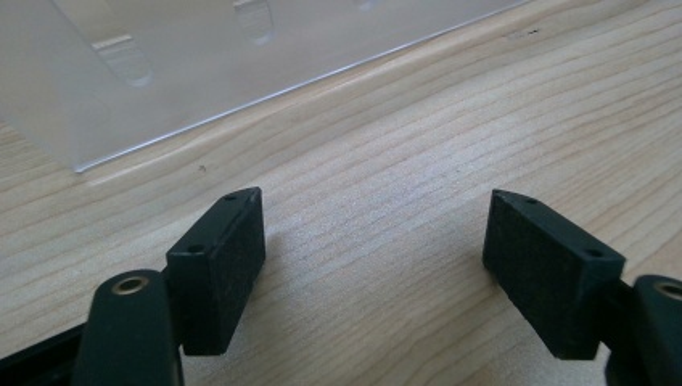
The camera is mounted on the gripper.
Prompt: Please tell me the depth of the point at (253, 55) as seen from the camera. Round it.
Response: 12 cm

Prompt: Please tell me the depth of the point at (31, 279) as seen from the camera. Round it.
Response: 11 cm

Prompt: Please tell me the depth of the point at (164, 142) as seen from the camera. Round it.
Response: 13 cm

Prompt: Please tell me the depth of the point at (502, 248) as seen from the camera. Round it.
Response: 9 cm

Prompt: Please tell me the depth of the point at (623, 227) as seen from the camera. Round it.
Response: 11 cm

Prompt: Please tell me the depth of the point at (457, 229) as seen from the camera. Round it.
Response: 11 cm

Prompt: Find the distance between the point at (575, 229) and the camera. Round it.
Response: 7 cm

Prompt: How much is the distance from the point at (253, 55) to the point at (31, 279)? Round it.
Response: 10 cm

